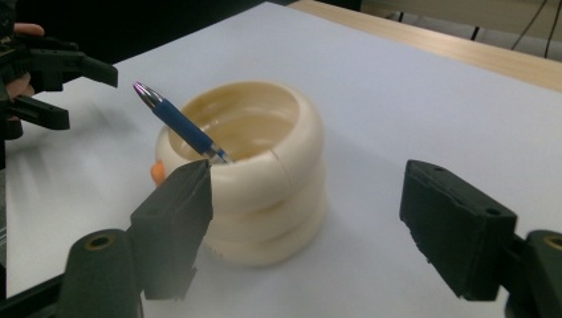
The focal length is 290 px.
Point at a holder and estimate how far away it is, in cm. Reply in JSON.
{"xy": [259, 172], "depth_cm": 14.2}
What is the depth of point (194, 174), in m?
0.085
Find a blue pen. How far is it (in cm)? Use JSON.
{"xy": [179, 122], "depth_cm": 16.7}
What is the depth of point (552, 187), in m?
0.216
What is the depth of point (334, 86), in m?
0.348
